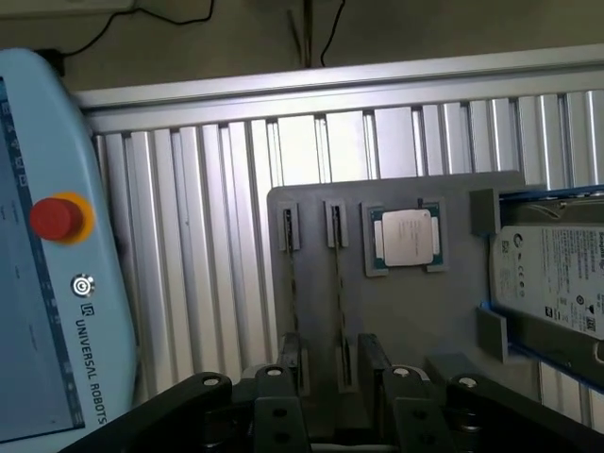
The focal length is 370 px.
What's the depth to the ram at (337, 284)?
I'd say 29.7 centimetres.
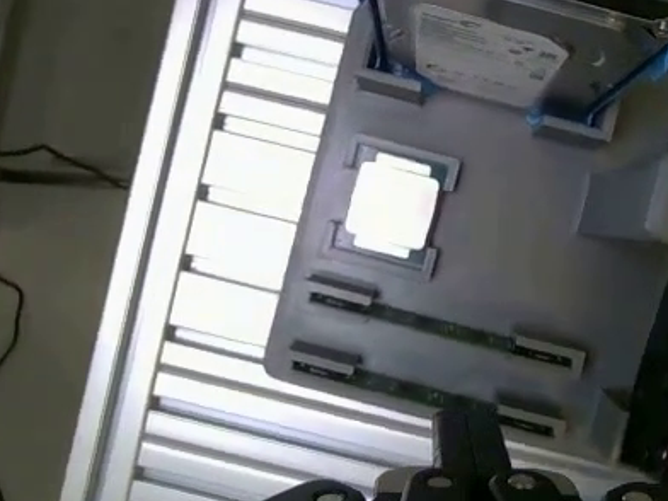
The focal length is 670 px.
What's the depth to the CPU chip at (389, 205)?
I'd say 34.0 centimetres.
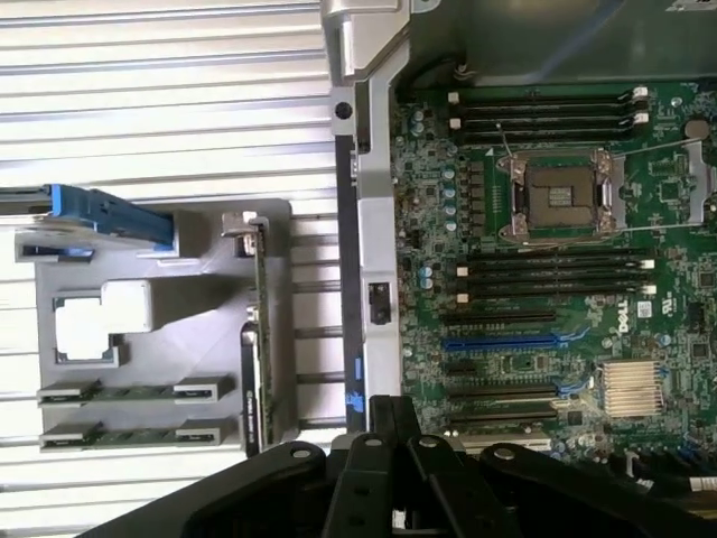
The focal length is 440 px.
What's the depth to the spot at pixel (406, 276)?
I'd say 35.9 centimetres.
